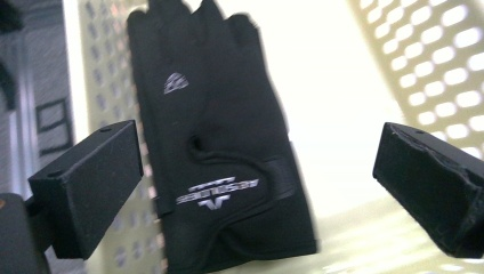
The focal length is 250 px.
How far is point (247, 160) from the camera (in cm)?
15.1
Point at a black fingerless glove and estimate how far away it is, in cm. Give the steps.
Position in the image: (223, 142)
Endpoints: (146, 142), (283, 117)
Size in pixels = sqrt((283 - 146)^2 + (142 - 117)^2) = 139 px
Actual size ≈ 9.2 cm
Distance = focal length * actual size / size in pixels = 250 * 9.2 / 139 = 16.5 cm
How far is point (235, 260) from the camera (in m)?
0.156
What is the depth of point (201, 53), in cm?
17.2
